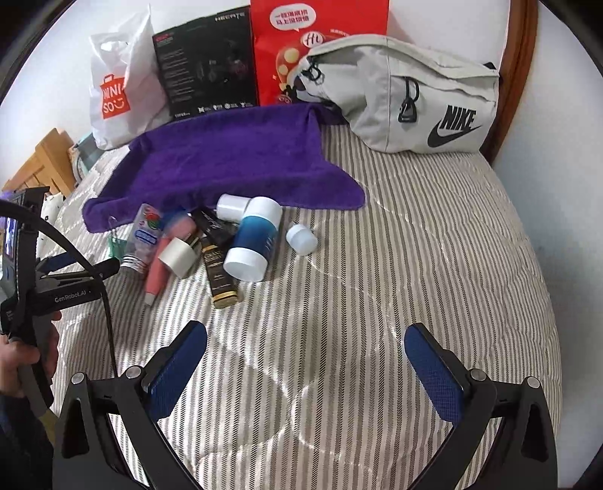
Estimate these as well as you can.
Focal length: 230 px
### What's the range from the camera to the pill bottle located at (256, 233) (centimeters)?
Around 19.6 centimeters

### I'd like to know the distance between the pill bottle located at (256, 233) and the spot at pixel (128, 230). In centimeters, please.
Around 20.3 centimeters

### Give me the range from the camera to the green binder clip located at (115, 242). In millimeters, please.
Around 214 millimeters

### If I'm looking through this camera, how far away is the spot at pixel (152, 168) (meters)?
Around 0.306 meters

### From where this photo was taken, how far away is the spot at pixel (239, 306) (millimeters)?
Around 194 millimeters

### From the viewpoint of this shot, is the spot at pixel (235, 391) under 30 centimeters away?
Yes

